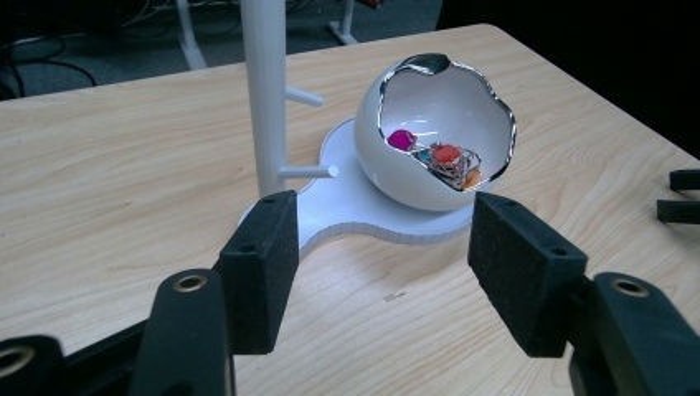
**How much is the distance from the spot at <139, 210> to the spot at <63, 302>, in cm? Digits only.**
8.5

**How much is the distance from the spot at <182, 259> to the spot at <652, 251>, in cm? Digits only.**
43.6

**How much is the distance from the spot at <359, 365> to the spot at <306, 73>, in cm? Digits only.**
35.3

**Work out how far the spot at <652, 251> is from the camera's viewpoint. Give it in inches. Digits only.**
13.9

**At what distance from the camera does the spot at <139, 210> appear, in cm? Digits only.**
29.7

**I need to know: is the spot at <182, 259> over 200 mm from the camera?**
Yes

